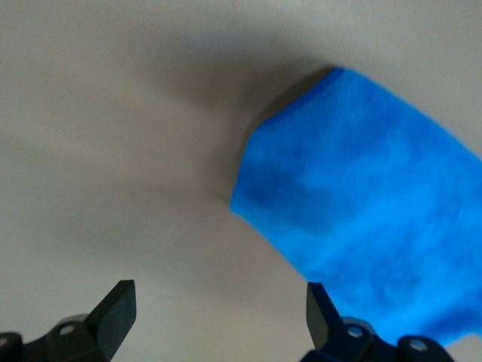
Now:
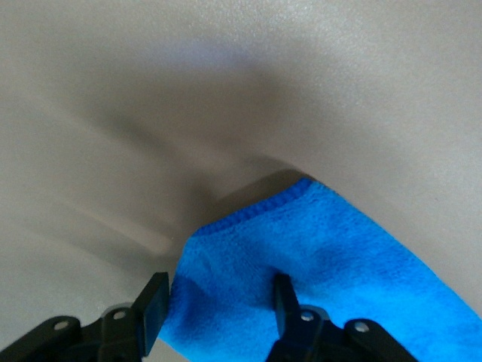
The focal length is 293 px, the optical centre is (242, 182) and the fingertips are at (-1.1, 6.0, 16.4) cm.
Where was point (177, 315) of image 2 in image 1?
[246, 191]
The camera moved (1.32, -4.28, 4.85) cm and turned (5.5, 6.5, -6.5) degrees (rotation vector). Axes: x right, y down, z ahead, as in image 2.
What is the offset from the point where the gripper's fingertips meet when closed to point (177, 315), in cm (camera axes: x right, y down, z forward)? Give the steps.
Same point in image 1: (246, 191)
Lens distortion: small
With the camera's turn undone = (246, 191) rotated by (-5.5, -6.5, 6.5) degrees = (210, 218)
Shift in y = 218 - 315 = -97 px
Pixels from centre = 218 - 182 = 36 px
Depth = (focal length × move down - pixels from centre × move ahead) / shift = (293 × (-4.28) - 36 × 4.85) / (-97) = (-1254.04 - 174.6) / (-97) = -1428.64 / (-97) = 14.7 cm
Right of the camera = (x - centre x) × depth / focal length = (177 - 242) × 14.7 / 293 = -3.3 cm
Down from the camera = (y - centre y) × depth / focal length = (315 - 182) × 14.7 / 293 = 6.7 cm
Offset = (right, down, depth) - fingertips = (-3.3, 6.7, 14.7) - (-1.1, 6.0, 16.4) = (-2.2, 0.7, -1.7) cm
Is that point where the fingertips would close? maybe
